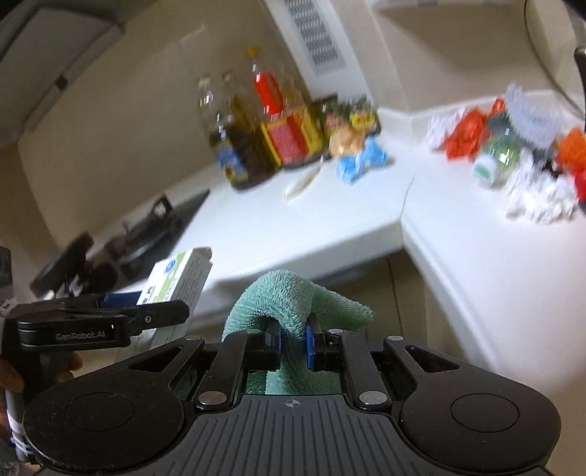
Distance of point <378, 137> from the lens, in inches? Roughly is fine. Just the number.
22
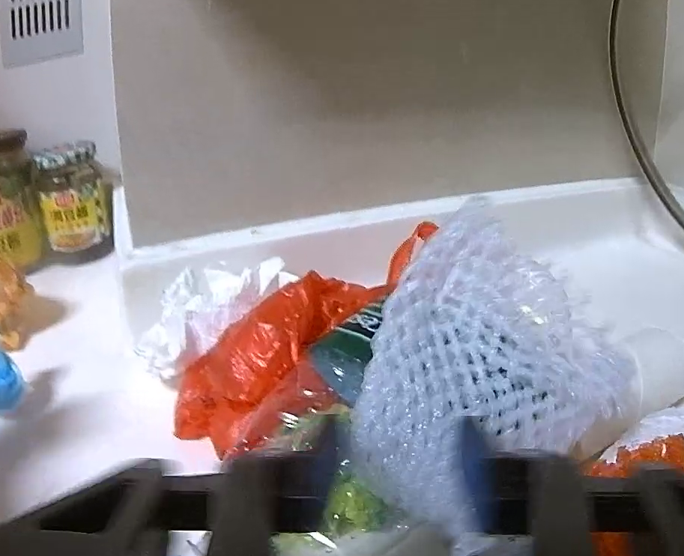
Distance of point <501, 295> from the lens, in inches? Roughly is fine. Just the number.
7
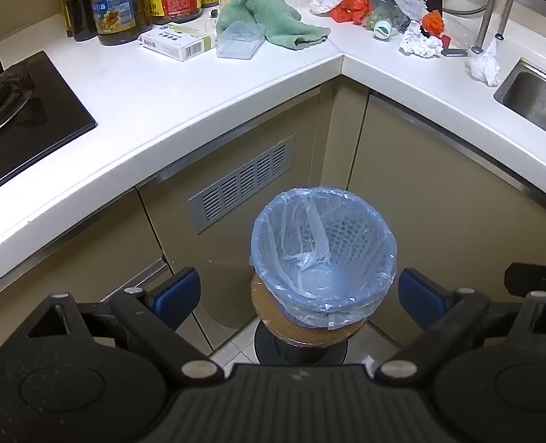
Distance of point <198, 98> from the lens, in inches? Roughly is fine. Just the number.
16
